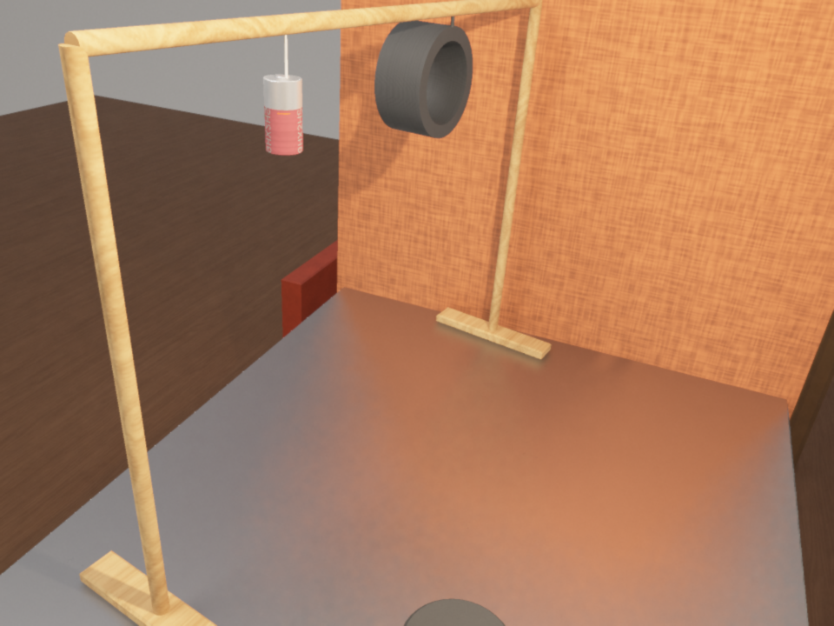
Which is farther away in this picture, the surface at (292, 287) or the battery at (283, 114)?
the surface at (292, 287)
Is the surface at (35, 532) less than 0.7 m from the camera?
no
Of the surface at (532, 345) and the surface at (245, 529), which sits deeper in the scene?
the surface at (532, 345)
From where the camera is, is the surface at (182, 40) the more distant one compared to the surface at (116, 588)?
no
Compute the depth of the surface at (564, 320) in camera coordinates. In m, please.
0.950 m
Find the distance between the surface at (564, 320) and the battery at (283, 114). In m, please.
0.569 m
